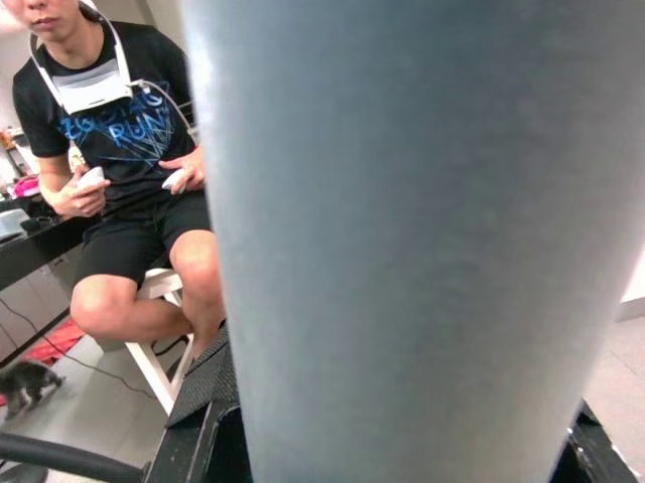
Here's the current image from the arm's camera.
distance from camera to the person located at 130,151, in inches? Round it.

Roughly 42 inches.

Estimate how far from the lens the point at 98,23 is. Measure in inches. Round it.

Roughly 39 inches from the viewpoint.

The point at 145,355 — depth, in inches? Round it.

Roughly 41 inches.

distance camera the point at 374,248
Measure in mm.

Looks like 48 millimetres.

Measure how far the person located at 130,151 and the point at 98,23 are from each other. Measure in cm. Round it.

Straight line: 31 centimetres.

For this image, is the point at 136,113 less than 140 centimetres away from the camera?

yes

